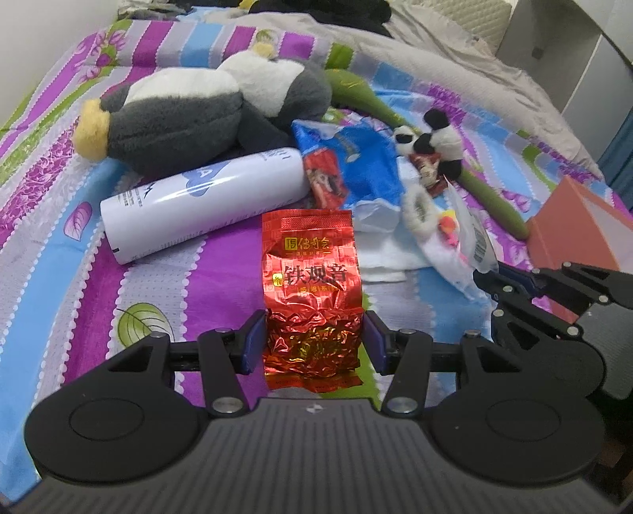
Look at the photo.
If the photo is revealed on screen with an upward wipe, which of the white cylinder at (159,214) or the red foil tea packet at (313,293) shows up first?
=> the red foil tea packet
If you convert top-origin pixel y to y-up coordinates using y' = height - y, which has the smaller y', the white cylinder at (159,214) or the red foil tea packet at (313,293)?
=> the red foil tea packet
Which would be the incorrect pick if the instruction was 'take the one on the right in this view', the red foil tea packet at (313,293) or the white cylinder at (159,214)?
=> the white cylinder
